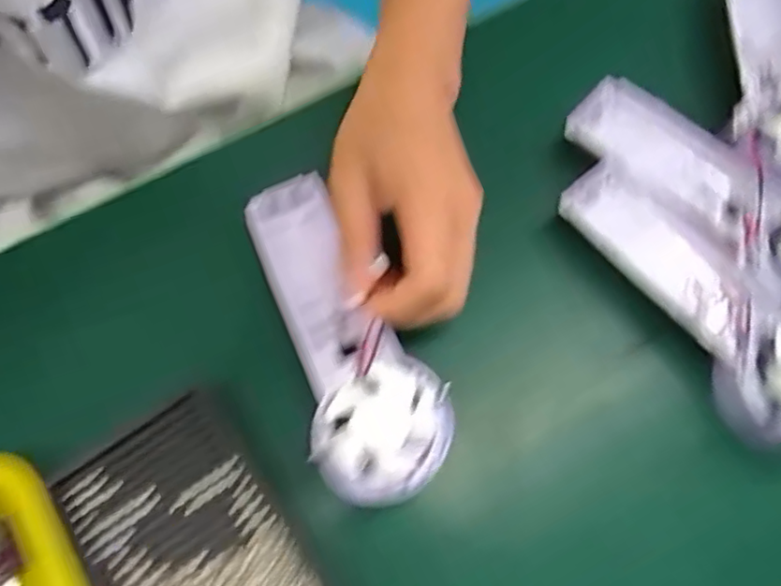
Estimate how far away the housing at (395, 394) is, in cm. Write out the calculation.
Edge pixels: (313, 172), (401, 503)
Physical size ≈ 17.4 cm
Apparent size = √((401 − 313)² + (503 − 172)²) = 342 px
Focal length ≈ 610 px
Depth = focal length × physical size / apparent size = 610 × 17.4 / 342 = 31.0 cm
